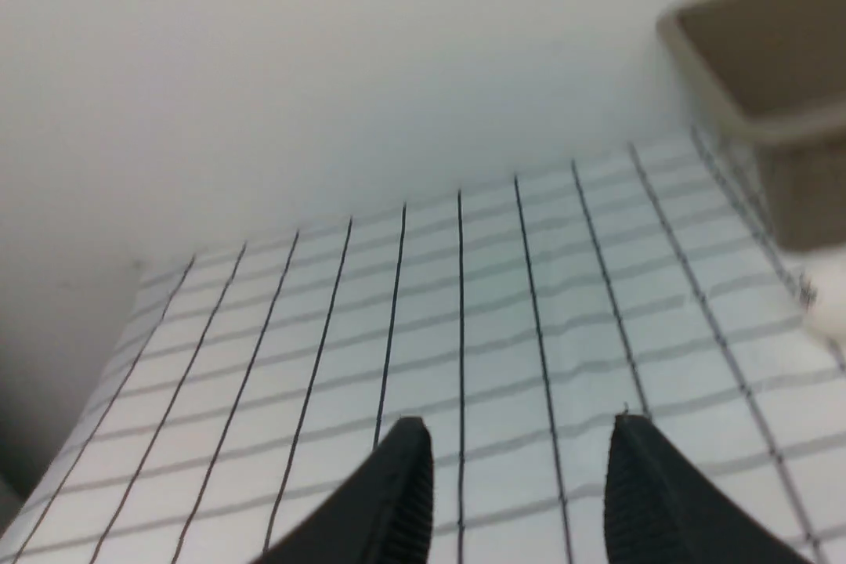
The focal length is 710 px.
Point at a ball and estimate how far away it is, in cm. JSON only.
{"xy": [844, 288], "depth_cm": 36.0}
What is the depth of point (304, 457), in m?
0.400
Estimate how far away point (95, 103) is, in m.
0.559
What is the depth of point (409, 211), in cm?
62.6
